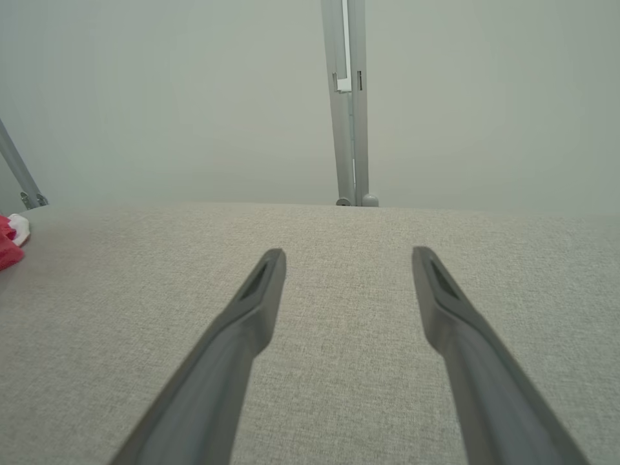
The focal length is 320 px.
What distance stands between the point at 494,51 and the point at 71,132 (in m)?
1.028

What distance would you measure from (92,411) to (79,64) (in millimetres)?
862

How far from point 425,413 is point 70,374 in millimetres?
239

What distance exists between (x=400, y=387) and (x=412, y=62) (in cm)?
57.0

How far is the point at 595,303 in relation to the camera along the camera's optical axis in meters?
0.224

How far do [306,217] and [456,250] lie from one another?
0.593ft

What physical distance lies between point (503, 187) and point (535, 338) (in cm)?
51.8

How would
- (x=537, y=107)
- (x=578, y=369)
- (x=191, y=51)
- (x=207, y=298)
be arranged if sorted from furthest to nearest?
(x=191, y=51)
(x=537, y=107)
(x=207, y=298)
(x=578, y=369)

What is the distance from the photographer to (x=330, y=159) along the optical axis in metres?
0.702

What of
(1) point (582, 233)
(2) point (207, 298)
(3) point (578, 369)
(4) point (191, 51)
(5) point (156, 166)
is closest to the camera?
(3) point (578, 369)

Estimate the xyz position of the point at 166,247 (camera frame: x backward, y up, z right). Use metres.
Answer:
(-0.365, -0.016, -0.159)

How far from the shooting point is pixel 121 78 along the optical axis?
754 millimetres

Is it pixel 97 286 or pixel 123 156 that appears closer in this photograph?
pixel 97 286

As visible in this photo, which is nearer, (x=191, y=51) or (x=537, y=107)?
(x=537, y=107)

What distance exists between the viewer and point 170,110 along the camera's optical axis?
758 mm

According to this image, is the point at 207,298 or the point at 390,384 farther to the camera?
the point at 207,298

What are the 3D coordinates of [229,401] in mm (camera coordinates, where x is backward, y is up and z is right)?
(-66, -34, -16)

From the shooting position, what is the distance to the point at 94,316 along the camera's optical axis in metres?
0.278

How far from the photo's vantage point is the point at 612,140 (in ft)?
1.715

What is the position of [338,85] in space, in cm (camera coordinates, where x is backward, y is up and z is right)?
(-62.1, 29.0, 5.7)

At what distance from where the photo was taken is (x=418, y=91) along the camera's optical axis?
23.13 inches

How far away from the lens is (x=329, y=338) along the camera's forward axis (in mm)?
225

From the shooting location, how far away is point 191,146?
0.791 meters
